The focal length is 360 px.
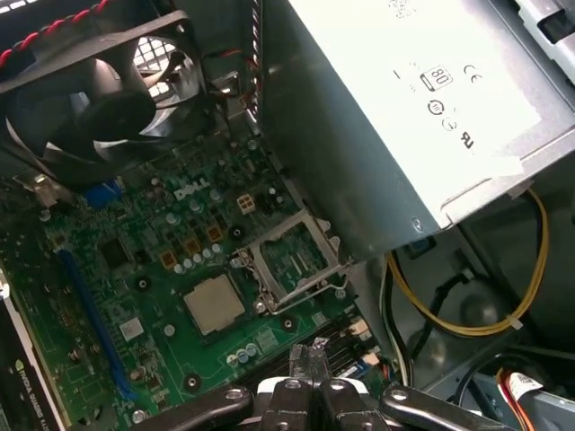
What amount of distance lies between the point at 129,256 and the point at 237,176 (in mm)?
98

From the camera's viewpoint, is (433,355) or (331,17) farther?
(433,355)

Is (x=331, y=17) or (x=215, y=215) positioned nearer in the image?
(x=331, y=17)

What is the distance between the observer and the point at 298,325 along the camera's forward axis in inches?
9.95

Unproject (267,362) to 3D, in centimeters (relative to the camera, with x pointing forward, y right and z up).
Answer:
(24.3, -1.3, -9.7)

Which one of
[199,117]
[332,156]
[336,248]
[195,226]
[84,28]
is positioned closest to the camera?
[84,28]

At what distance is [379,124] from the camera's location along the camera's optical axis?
0.443 ft

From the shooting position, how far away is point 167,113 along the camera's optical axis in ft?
0.694

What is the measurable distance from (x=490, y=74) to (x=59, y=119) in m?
0.190

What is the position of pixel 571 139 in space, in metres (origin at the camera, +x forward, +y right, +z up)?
(0.139, 0.113, 0.032)

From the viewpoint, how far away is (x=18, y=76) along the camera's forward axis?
12.5 centimetres

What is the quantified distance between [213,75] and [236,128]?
4.8cm

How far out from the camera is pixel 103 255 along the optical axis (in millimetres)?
251

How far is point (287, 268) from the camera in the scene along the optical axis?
261 millimetres

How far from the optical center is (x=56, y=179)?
0.605 feet

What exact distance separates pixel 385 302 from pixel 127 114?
201mm

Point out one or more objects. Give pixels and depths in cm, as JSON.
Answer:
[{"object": "cpu", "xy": [215, 303], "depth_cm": 24.4}, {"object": "metal-framed socket", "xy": [291, 255], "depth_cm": 26.4}, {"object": "grey power-supply box", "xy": [404, 117], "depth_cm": 13.6}, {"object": "motherboard", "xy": [153, 296], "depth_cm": 24.9}]

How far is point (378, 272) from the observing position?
10.85 inches
